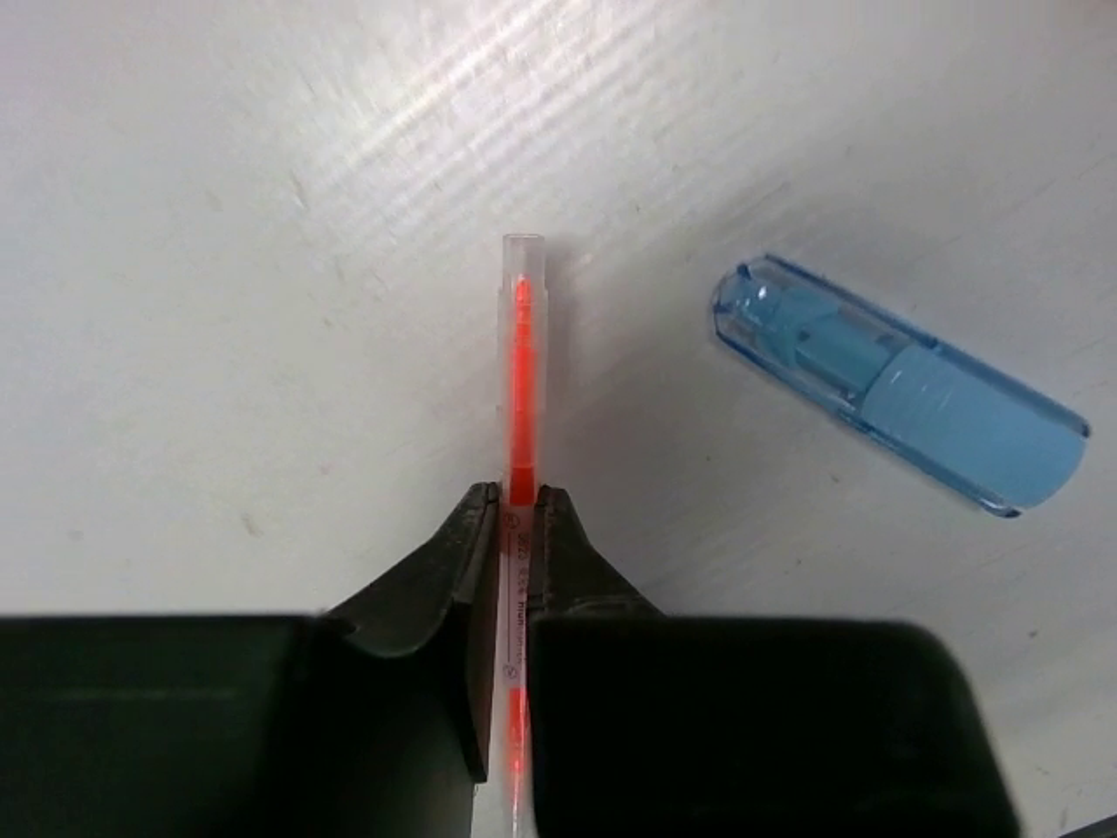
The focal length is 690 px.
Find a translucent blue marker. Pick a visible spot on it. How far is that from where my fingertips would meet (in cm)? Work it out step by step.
Where the fingertips would meet: at (520, 503), depth: about 14.9 cm
Translucent blue marker: at (971, 426), depth: about 14.2 cm
Forward = object depth - fingertip depth = 14.2 - 14.9 = -0.7 cm
Right of the fingertips: about 9.5 cm
Down from the fingertips: about -1.7 cm
Total distance = sqrt(forward^2 + right^2 + down^2) = sqrt((-0.7)^2 + 9.5^2 + (-1.7)^2) = 9.7 cm
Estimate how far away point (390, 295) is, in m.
0.153
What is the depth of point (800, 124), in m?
0.137
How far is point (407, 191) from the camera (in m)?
0.146
